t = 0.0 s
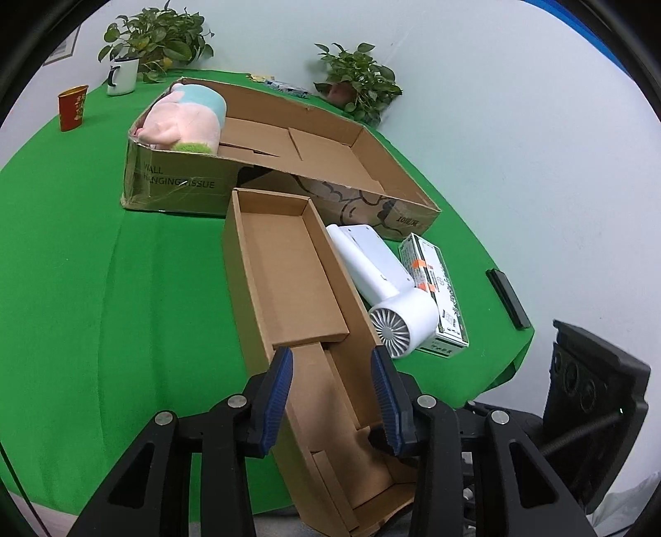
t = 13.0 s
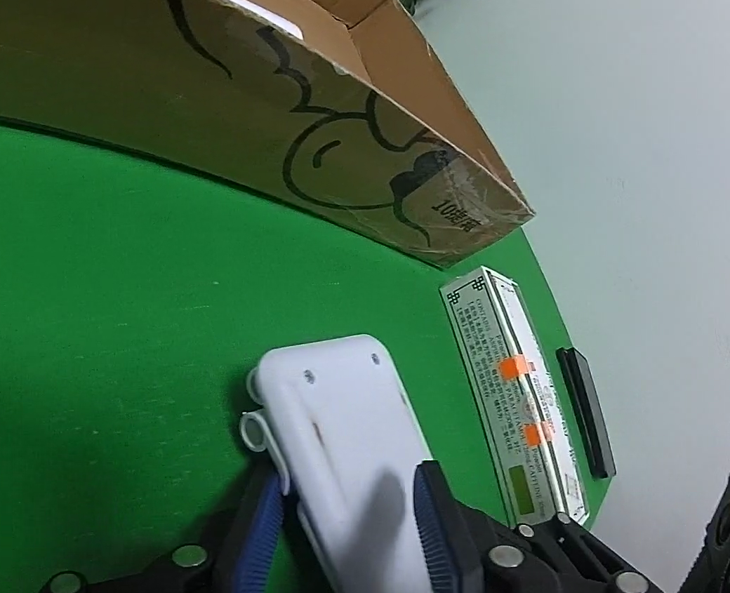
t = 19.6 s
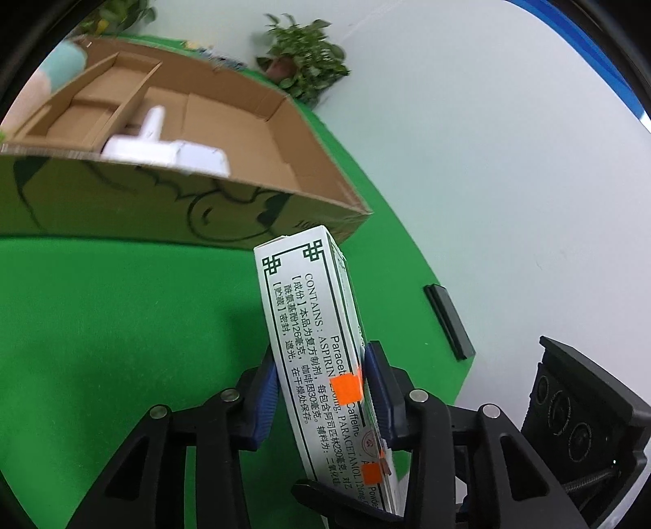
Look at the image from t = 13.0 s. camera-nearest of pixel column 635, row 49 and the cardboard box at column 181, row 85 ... the cardboard box at column 181, row 85
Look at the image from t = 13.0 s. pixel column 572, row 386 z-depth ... 44.4cm
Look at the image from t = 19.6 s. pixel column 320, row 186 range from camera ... 29.4cm
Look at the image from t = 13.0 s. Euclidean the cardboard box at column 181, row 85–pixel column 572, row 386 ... 47.2cm
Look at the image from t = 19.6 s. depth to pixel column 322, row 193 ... 29.1cm
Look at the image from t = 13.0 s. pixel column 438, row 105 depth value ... 32.5cm
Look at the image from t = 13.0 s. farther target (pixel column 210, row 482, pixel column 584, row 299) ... pixel column 584, row 299
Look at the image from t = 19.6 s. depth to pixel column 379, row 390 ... 8.2cm
